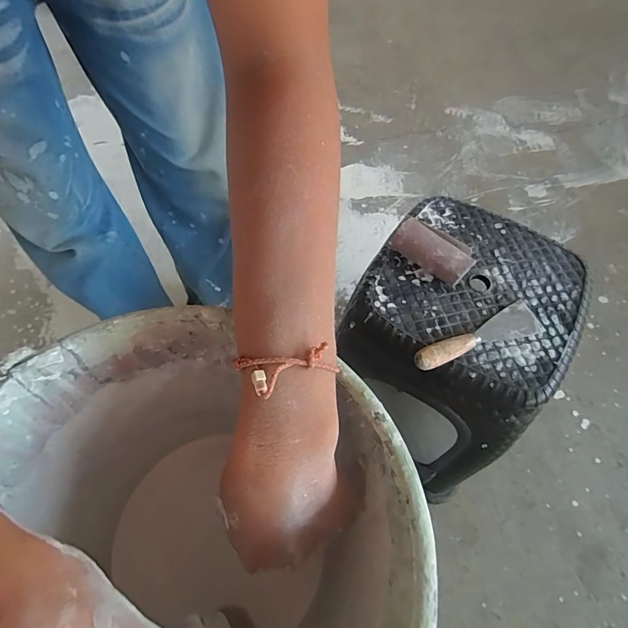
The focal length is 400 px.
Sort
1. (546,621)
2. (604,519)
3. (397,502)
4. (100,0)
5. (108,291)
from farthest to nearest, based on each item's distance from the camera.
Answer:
(604,519), (546,621), (108,291), (100,0), (397,502)

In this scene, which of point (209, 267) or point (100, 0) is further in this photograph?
point (209, 267)

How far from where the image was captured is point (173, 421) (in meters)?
0.35

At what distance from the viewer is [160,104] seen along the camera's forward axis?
518mm

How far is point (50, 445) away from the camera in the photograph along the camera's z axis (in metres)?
0.28

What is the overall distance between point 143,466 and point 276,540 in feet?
0.64

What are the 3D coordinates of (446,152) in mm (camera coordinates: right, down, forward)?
(427, -519, 1289)

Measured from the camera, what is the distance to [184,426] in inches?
14.07

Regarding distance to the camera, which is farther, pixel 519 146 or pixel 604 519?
pixel 519 146

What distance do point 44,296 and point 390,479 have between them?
3.417 ft

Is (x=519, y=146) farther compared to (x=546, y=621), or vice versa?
(x=519, y=146)

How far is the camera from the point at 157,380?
1.008 ft

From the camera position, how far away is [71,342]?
24.8 cm

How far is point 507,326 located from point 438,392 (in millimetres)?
117

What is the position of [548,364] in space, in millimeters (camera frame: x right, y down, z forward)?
(277, 60, 474)

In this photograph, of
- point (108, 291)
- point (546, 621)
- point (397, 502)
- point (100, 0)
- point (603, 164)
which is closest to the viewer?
point (397, 502)

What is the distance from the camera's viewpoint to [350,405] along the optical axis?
249mm

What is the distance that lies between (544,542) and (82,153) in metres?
1.04

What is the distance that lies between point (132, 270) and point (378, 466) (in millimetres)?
607

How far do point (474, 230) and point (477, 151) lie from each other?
2.901 feet

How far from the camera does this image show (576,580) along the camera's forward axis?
75.5 cm

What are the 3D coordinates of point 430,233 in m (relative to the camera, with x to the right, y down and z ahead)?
(0.152, -0.104, 0.522)

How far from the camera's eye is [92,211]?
57.1cm
